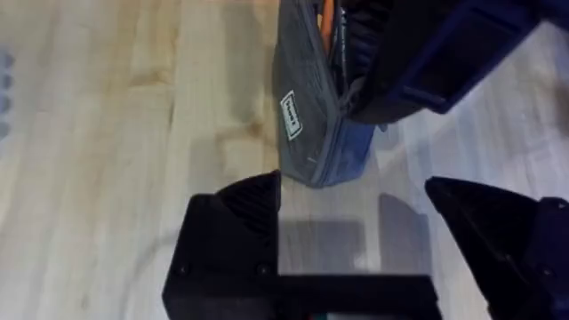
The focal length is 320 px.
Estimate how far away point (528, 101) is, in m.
0.327
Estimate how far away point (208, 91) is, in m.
0.326
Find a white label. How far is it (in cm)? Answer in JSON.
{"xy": [293, 124], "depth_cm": 26.2}
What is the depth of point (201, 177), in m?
0.298
